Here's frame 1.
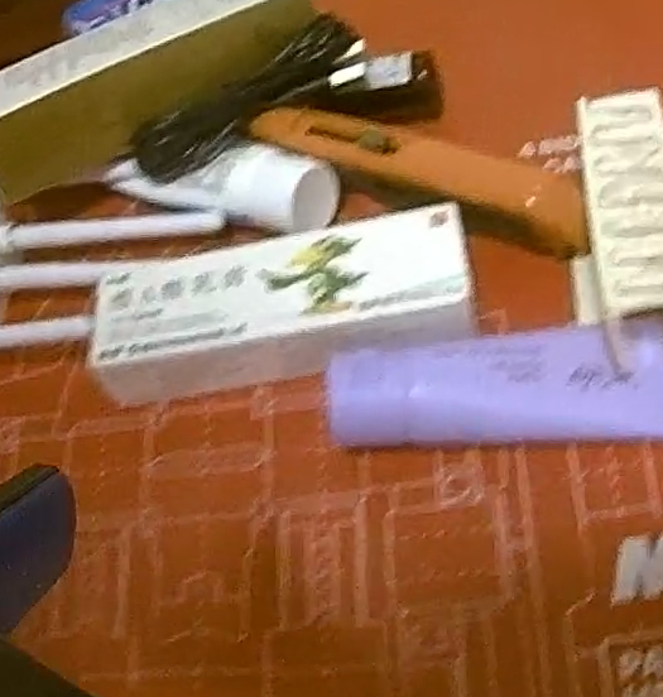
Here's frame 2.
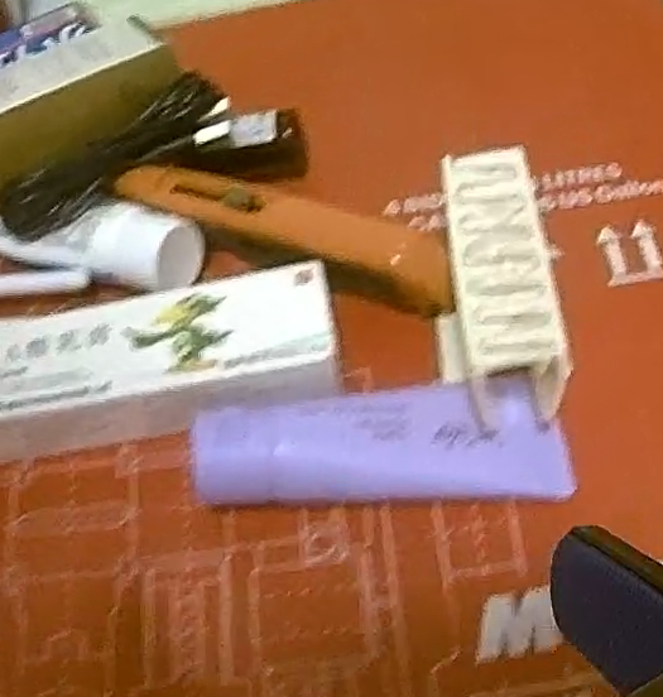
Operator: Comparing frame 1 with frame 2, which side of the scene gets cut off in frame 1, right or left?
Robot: right
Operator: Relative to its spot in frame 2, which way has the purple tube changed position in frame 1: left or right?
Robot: right
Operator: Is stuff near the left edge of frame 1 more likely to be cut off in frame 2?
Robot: yes
